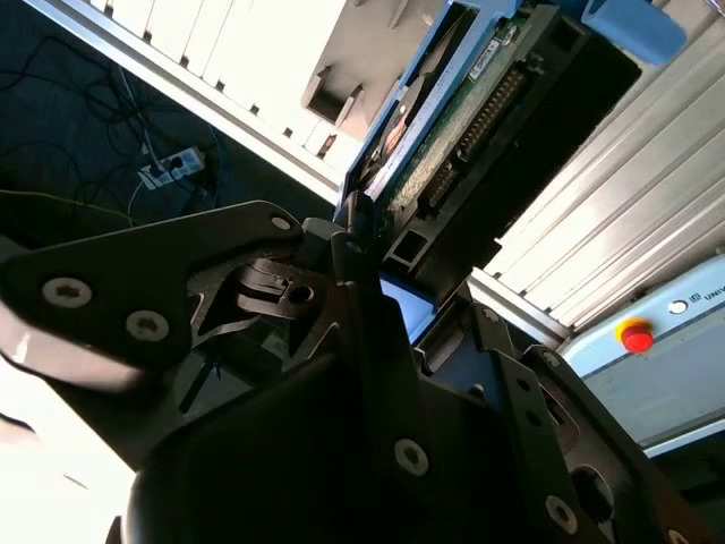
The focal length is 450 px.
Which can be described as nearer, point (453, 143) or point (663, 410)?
point (453, 143)

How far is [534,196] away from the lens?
11.7 centimetres

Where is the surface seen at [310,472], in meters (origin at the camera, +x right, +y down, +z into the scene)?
(-0.007, 0.029, 0.065)

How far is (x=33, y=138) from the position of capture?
4.722ft

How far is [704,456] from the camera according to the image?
1.85 meters

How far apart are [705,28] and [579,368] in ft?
1.17

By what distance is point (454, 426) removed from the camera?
3.34 inches

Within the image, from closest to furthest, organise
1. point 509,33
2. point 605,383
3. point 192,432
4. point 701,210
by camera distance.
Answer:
point 192,432 → point 509,33 → point 701,210 → point 605,383

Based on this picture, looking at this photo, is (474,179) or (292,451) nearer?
(292,451)

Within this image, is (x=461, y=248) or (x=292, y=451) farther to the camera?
(x=461, y=248)

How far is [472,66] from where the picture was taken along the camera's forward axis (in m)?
0.13

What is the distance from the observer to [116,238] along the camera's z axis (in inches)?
3.19

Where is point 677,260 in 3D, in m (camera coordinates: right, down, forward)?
(0.336, -0.010, 0.470)

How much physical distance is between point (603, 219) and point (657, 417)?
0.28 meters

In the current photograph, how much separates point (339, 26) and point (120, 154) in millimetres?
1299

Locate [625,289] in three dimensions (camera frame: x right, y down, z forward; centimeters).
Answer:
(30.0, 2.3, 50.3)

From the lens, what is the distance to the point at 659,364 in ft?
1.67

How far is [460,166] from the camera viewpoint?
117 mm

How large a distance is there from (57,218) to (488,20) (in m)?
1.86

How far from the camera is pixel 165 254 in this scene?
84 millimetres

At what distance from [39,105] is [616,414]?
1.70 m

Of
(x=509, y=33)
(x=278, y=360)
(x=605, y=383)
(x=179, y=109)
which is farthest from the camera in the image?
(x=278, y=360)

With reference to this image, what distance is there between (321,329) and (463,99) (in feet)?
0.24
